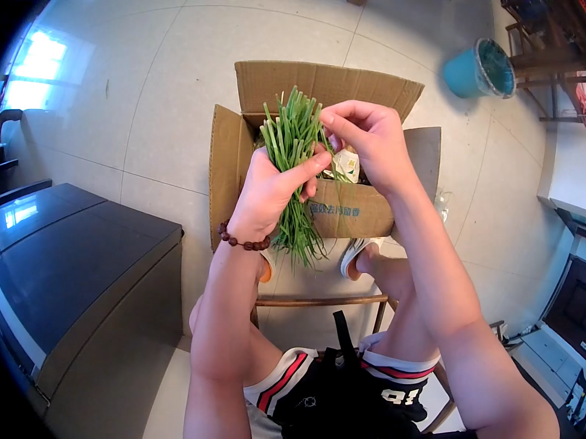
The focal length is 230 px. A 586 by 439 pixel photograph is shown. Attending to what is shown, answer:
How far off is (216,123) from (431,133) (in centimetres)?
39.6

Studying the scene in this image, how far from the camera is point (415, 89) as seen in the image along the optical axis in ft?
1.131

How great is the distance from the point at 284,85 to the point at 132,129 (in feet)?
2.472

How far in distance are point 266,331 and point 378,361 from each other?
2.260ft

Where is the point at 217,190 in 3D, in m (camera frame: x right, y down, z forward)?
(-0.134, -0.051, 0.381)

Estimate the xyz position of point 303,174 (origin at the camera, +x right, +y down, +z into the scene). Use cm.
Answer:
(1.0, -4.7, 23.2)

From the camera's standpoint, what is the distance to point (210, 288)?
26.1 cm

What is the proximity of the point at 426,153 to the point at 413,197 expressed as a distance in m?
0.230

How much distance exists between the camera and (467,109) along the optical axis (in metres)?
0.706

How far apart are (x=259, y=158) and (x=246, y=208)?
57mm

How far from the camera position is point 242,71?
339mm

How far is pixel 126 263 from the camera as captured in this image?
76.1 cm

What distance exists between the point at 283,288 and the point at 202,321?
0.683 metres

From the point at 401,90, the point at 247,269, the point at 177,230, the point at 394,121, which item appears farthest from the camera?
the point at 177,230

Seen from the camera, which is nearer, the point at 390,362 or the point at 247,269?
the point at 247,269

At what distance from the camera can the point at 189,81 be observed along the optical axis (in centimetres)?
67.3

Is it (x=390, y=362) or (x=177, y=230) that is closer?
(x=390, y=362)

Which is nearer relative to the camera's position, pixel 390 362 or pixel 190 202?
pixel 390 362

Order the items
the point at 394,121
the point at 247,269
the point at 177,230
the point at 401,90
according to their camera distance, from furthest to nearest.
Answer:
the point at 177,230 > the point at 401,90 > the point at 247,269 > the point at 394,121

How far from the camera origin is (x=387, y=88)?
35.4 centimetres

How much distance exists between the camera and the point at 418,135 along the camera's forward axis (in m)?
0.396

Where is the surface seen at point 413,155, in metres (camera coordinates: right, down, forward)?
(0.257, -0.140, 0.423)

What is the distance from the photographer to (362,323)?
3.306 feet
